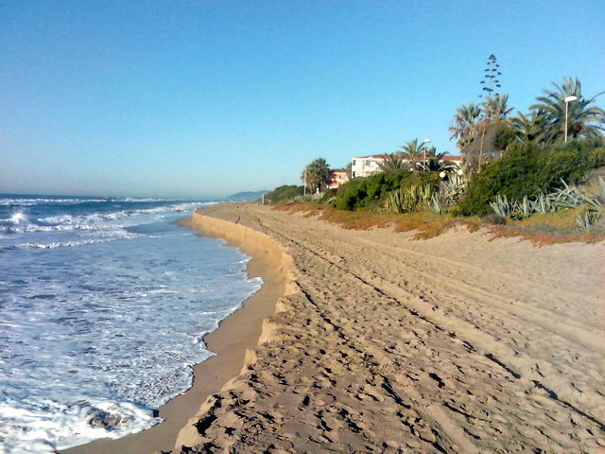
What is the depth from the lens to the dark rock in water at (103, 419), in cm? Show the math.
Edges: (90, 417), (119, 424)
Real size parallel to the image plane ~ 29.7 cm
Size in the image = sqrt((119 - 90)**2 + (424 - 417)**2) = 30 px
Focal length ~ 420 px
Depth = focal length * real size / size in the image = 420 * 29.7 / 30 = 415.8 cm
